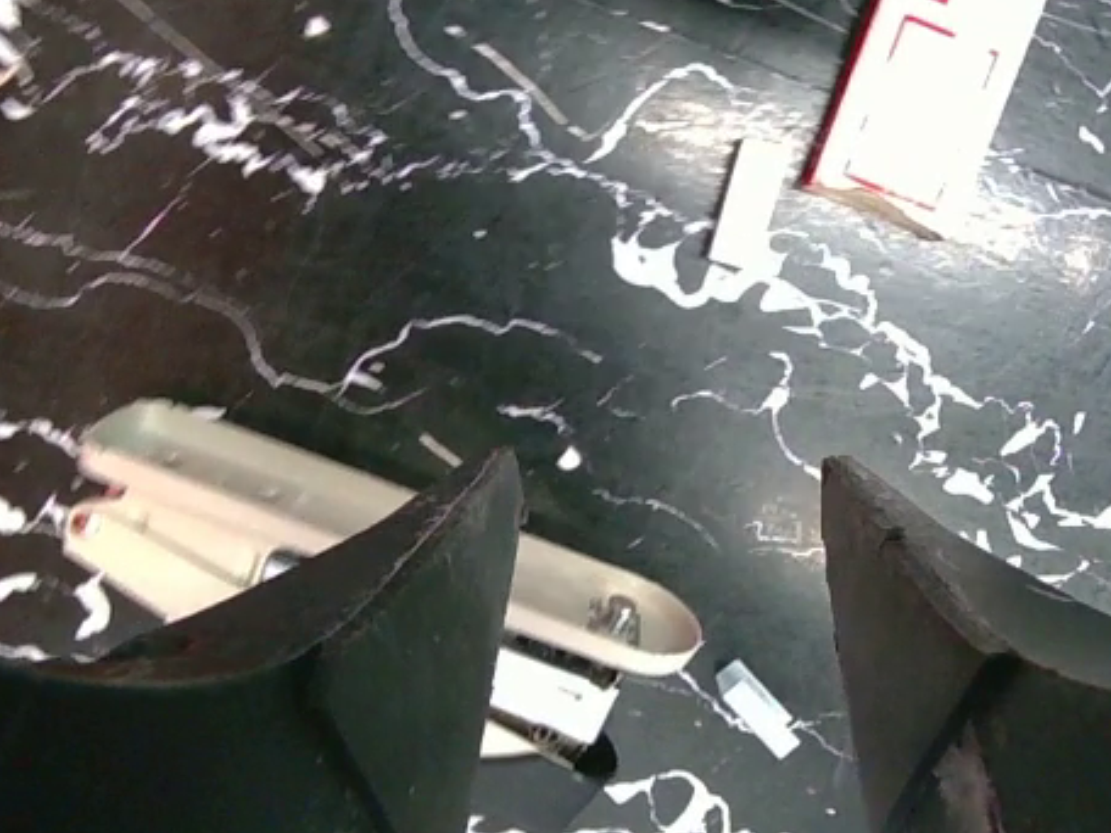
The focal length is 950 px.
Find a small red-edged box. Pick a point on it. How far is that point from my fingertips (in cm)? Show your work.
Where the fingertips would meet: pixel (666, 480), depth: about 14.9 cm
Small red-edged box: pixel (927, 81), depth: about 23.6 cm
Ahead = object depth - fingertip depth = 23.6 - 14.9 = 8.7 cm
Right of the fingertips: about 6.4 cm
Down from the fingertips: about -8.8 cm
Straight-line distance = sqrt(ahead^2 + right^2 + down^2) = sqrt(8.7^2 + 6.4^2 + (-8.8)^2) = 13.9 cm
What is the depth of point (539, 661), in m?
0.24
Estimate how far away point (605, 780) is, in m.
0.25
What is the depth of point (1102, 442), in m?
0.27
